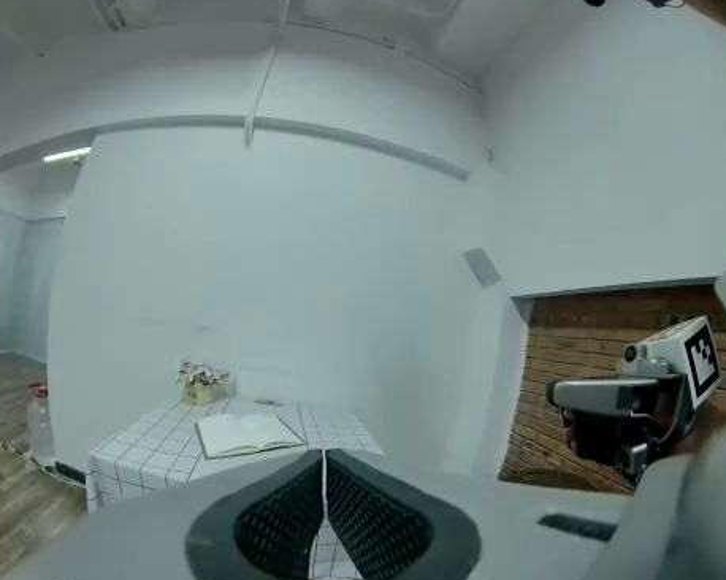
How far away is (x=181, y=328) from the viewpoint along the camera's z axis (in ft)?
2.901

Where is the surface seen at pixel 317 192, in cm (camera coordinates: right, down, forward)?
(-21.2, -49.1, 116.7)

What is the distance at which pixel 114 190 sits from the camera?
860 millimetres

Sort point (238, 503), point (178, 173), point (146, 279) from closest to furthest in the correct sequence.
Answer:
point (238, 503)
point (146, 279)
point (178, 173)

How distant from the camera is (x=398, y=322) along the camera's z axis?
119.5 cm

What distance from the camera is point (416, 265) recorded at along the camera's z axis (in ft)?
4.157

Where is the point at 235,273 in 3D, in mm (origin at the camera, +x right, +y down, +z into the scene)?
(-574, -92, 998)

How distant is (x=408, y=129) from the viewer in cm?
133.4

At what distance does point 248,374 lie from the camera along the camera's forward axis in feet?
3.097

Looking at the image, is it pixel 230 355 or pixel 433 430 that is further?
pixel 433 430

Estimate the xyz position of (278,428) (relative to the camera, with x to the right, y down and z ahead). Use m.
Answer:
(-0.277, 0.465, 0.680)

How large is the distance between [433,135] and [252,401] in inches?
69.32

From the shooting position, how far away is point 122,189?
0.876 metres

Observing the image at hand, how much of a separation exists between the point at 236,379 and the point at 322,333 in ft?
1.487

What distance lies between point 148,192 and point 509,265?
76.17 inches

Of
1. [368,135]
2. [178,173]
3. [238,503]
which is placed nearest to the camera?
[238,503]

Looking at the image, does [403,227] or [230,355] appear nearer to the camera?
[230,355]

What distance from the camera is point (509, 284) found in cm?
124.3

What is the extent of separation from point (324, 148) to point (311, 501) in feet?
4.693

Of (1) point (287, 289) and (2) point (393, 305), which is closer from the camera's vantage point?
(1) point (287, 289)

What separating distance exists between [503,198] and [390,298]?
0.967 meters

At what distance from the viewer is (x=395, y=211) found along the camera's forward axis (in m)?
1.273

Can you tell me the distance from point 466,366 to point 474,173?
1154 millimetres
